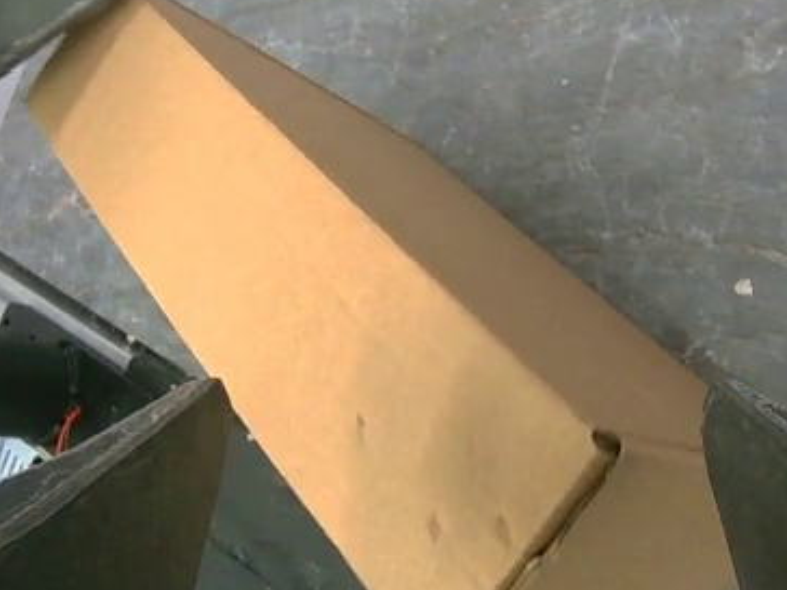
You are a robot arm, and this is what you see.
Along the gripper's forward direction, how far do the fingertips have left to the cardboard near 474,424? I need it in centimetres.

0.6

